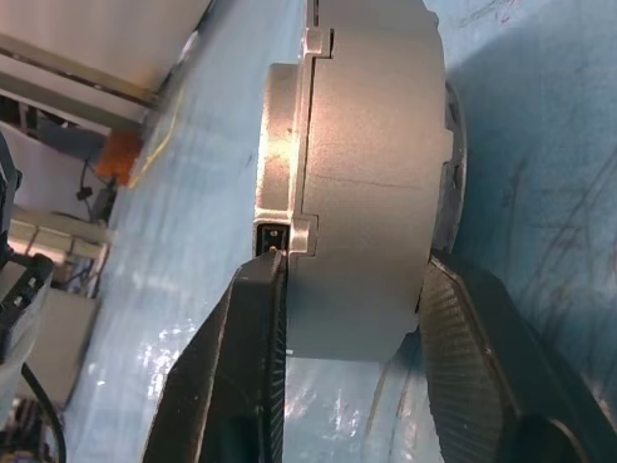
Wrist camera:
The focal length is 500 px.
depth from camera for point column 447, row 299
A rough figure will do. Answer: 0.08 metres, roughly.
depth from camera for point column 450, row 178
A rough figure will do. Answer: 0.10 metres, roughly.
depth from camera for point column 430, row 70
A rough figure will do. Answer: 0.09 metres, roughly.
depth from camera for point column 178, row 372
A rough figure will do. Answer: 0.07 metres, roughly.
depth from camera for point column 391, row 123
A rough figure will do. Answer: 0.09 metres, roughly.
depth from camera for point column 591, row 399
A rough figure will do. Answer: 0.06 metres, roughly.
